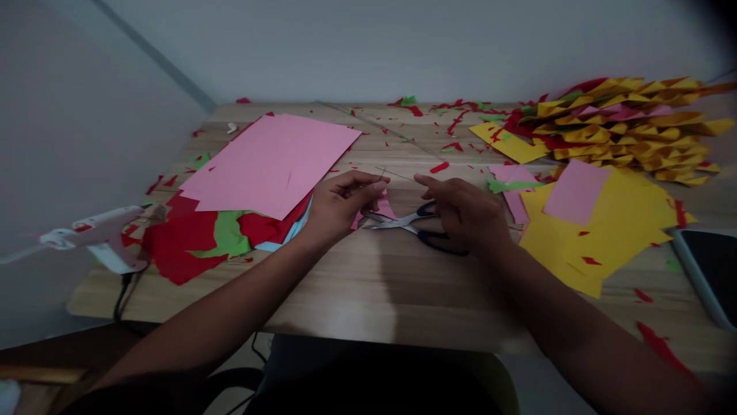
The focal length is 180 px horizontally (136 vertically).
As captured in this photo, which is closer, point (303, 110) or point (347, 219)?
point (347, 219)

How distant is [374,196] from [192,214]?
0.324 metres

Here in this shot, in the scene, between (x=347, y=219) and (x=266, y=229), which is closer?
(x=347, y=219)

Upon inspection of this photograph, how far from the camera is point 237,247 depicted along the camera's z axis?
0.888 ft

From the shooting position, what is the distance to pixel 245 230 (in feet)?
0.945

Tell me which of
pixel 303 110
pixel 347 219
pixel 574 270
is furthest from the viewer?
pixel 303 110

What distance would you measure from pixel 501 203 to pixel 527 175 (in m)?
0.209

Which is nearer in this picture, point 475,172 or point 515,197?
point 515,197

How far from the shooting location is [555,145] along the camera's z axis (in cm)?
33.9

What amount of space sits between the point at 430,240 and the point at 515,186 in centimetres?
19.8

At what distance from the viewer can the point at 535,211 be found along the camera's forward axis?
29.0cm

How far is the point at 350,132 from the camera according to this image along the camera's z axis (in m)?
0.389

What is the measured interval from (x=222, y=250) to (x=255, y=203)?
0.105m

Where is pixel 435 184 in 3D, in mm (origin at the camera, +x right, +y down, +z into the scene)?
(69, -29, 185)

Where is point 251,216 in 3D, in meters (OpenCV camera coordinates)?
(-0.190, 0.023, 0.294)

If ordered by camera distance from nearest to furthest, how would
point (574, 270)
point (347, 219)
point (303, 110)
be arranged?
point (347, 219) < point (574, 270) < point (303, 110)

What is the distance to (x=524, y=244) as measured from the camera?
268 mm

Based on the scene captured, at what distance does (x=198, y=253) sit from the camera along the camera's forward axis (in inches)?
10.45

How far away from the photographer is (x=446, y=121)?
0.398 m

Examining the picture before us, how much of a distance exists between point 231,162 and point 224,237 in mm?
198

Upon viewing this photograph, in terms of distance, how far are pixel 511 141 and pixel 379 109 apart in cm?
29.7

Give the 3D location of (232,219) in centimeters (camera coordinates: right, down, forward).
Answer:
(-22.3, 3.1, 29.4)

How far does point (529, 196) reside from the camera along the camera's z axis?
300 millimetres
